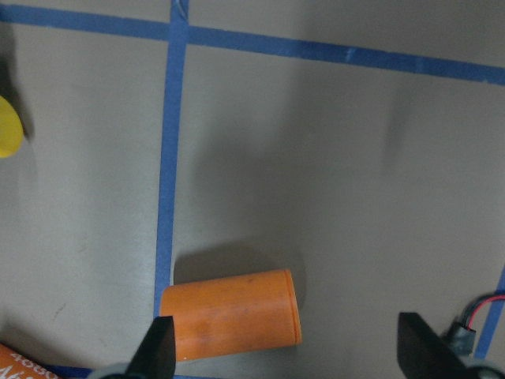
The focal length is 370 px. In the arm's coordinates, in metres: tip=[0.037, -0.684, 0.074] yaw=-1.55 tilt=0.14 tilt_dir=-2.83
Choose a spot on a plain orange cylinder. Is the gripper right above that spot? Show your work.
Plain orange cylinder: pixel (233, 312)
Where the gripper would land: (268, 245)
Error right in the picture ≈ -0.024 m
Error up in the picture ≈ -0.027 m
Picture right, in the arm's axes = (cos(yaw), sin(yaw)) = (cos(-1.55), sin(-1.55)) = (0.021, -1.000)
Picture up, in the arm's axes = (-sin(yaw), cos(yaw)) = (1.000, 0.021)
Move = error right × picture right + error up × picture up = -0.024 × (0.021, -1.000) + (-0.027) × (1.000, 0.021) = (-0.028, 0.023) m
New position = tip + move = (0.037, -0.684) + (-0.028, 0.023) = (0.009, -0.661) m
Length of the move = √((-0.028)² + 0.023²) = 0.036 m
Lined up (within 0.02 m)? 0.036 ≥ 0.02, so no
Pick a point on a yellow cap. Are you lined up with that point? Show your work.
Yellow cap: pixel (6, 126)
Where the gripper would land: (268, 245)
Error right in the picture ≈ -0.145 m
Error up in the picture ≈ 0.083 m
Picture right, in the arm's axes = (cos(yaw), sin(yaw)) = (cos(-1.55), sin(-1.55)) = (0.021, -1.000)
Picture up, in the arm's axes = (-sin(yaw), cos(yaw)) = (1.000, 0.021)
Move = error right × picture right + error up × picture up = -0.145 × (0.021, -1.000) + 0.083 × (1.000, 0.021) = (0.080, 0.147) m
New position = tip + move = (0.037, -0.684) + (0.080, 0.147) = (0.117, -0.537) m
Length of the move = √(0.080² + 0.147²) = 0.167 m
Lined up (within 0.02 m)? 0.167 ≥ 0.02, so no
